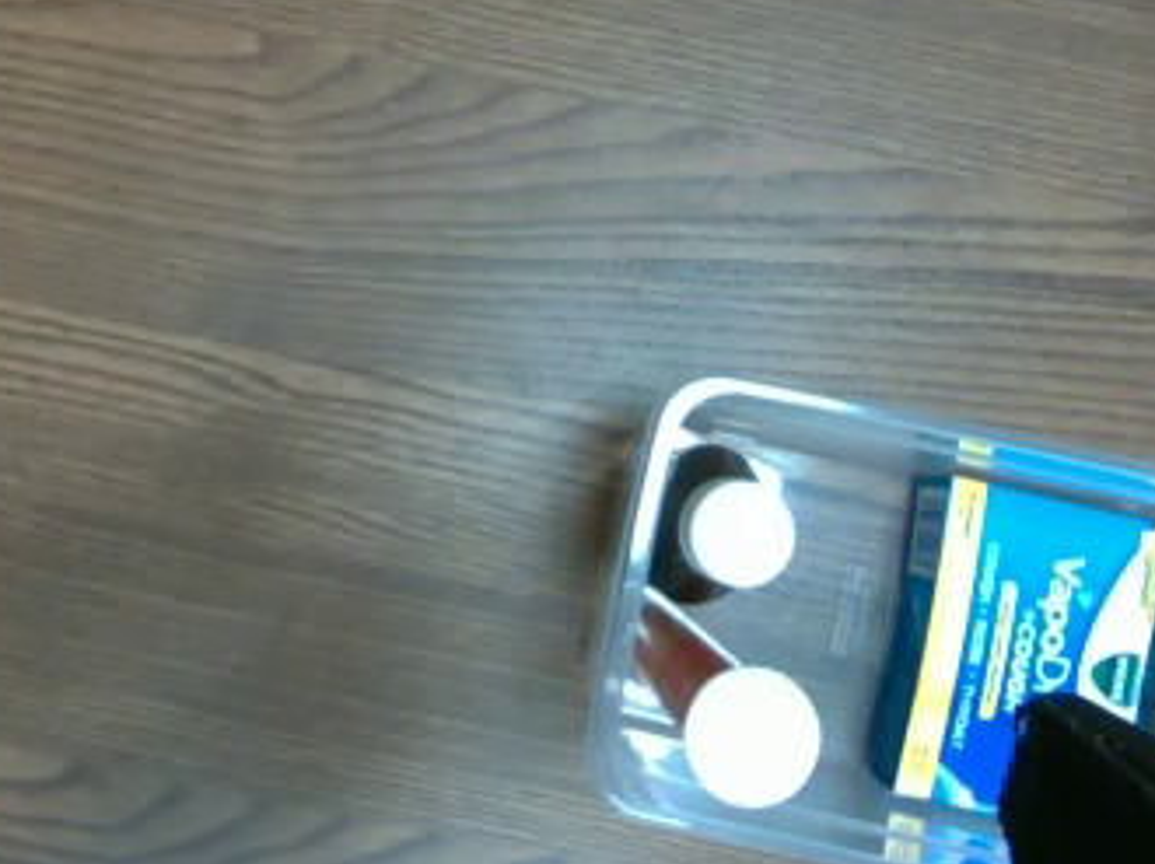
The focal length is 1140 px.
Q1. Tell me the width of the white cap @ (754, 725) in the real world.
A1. Roughly 34 mm.

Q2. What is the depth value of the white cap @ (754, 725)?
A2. Roughly 286 mm.

